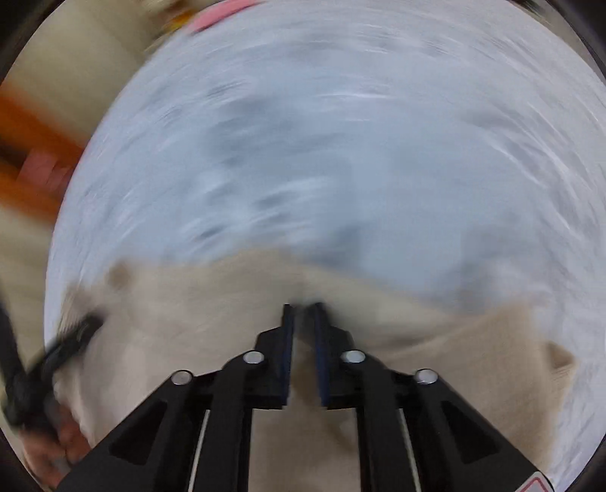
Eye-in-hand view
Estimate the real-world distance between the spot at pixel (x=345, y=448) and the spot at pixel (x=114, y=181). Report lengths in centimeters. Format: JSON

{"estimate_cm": 39.5}

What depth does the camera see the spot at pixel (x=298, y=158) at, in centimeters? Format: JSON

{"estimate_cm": 15.4}

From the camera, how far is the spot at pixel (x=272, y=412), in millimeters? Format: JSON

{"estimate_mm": 106}

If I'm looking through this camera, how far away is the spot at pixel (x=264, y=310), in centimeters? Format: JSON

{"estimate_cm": 12.7}

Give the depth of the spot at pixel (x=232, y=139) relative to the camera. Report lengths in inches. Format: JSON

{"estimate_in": 7.1}

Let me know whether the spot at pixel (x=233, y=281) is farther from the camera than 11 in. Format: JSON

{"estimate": false}

